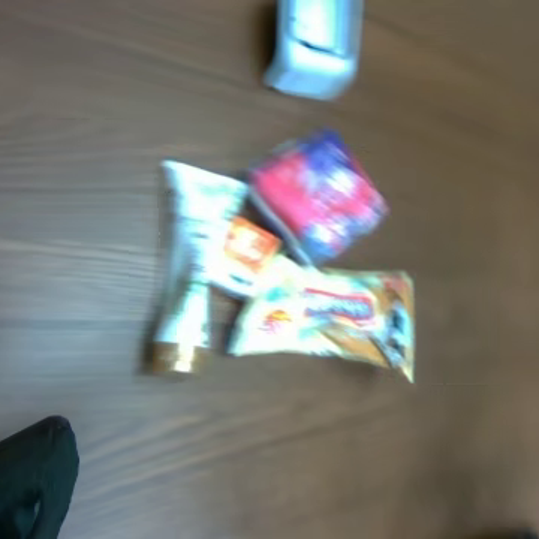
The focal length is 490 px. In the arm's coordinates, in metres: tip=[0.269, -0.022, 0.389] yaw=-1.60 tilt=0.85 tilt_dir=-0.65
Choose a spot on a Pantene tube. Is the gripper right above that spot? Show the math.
Pantene tube: pixel (208, 193)
Spot straight below the gripper: (65, 385)
Gap right in the picture ≈ 0.108 m
Gap up in the picture ≈ 0.190 m
Picture right, in the arm's axes = (cos(yaw), sin(yaw)) = (cos(-1.60), sin(-1.60)) = (-0.029, -1.000)
Picture up, in the arm's axes = (-sin(yaw), cos(yaw)) = (1.000, -0.029)
Move = gap right * picture right + gap up * picture up = 0.108 * (-0.029, -1.000) + 0.190 * (1.000, -0.029) = (0.187, -0.114) m
New position = tip + move = (0.269, -0.022) + (0.187, -0.114) = (0.456, -0.136) m
Distance to move = sqrt(0.187^2 + (-0.114)^2) = 0.219 m
Lined up (within 0.02 m)? 0.219 >= 0.02, so no
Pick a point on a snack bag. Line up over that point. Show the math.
Snack bag: pixel (325, 313)
Spot straight below the gripper: (65, 385)
Gap right in the picture ≈ 0.239 m
Gap up in the picture ≈ 0.076 m
Picture right, in the arm's axes = (cos(yaw), sin(yaw)) = (cos(-1.60), sin(-1.60)) = (-0.029, -1.000)
Picture up, in the arm's axes = (-sin(yaw), cos(yaw)) = (1.000, -0.029)
Move = gap right * picture right + gap up * picture up = 0.239 * (-0.029, -1.000) + 0.076 * (1.000, -0.029) = (0.069, -0.241) m
New position = tip + move = (0.269, -0.022) + (0.069, -0.241) = (0.338, -0.263) m
Distance to move = sqrt(0.069^2 + (-0.241)^2) = 0.251 m
Already lined up (within 0.02 m)? 0.251 >= 0.02, so no
